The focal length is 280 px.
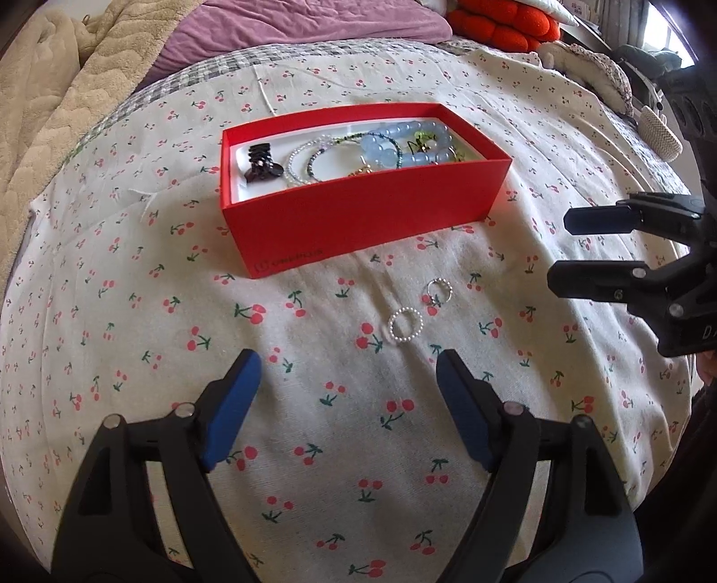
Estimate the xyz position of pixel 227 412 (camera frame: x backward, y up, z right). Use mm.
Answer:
(-78, -43, -40)

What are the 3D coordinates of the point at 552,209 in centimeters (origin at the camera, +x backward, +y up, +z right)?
(-19.8, 6.9, 19.2)

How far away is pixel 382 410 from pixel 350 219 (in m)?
0.101

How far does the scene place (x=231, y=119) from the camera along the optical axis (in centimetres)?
26.2

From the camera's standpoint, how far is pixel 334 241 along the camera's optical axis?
0.158 m

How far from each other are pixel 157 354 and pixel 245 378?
0.247 ft

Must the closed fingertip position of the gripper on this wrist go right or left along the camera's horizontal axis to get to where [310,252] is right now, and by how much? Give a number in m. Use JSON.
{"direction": "left", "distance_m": 0.021}

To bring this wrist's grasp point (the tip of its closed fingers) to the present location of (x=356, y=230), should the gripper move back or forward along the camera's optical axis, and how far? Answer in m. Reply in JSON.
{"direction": "forward", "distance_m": 0.026}

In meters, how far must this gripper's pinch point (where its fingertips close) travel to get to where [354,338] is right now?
0.016

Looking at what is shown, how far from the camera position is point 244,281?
15.7 cm

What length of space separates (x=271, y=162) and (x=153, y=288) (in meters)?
0.112

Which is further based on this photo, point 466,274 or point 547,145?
point 547,145

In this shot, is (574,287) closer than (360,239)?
Yes

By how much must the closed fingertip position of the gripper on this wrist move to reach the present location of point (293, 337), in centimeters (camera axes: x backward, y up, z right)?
(-1.3, 0.6, -2.8)

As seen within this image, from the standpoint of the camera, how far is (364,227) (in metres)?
0.156

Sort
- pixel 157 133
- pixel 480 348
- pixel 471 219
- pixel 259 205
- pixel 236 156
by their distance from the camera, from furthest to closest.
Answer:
pixel 157 133 > pixel 471 219 > pixel 236 156 > pixel 480 348 > pixel 259 205

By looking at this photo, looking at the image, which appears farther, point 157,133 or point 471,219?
point 157,133

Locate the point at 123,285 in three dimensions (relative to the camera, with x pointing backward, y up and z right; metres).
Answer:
(-0.148, -0.002, -0.159)

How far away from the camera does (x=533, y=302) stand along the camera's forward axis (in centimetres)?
15.2

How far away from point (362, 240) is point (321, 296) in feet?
0.138

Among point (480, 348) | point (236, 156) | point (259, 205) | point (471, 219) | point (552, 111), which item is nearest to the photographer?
point (259, 205)

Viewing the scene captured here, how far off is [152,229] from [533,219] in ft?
0.949

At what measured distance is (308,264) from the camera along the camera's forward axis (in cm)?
16.6

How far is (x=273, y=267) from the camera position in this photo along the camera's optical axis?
0.518ft

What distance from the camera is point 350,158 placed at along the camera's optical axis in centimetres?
16.9

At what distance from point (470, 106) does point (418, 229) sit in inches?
10.00

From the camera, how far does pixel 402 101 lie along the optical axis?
26.6 centimetres
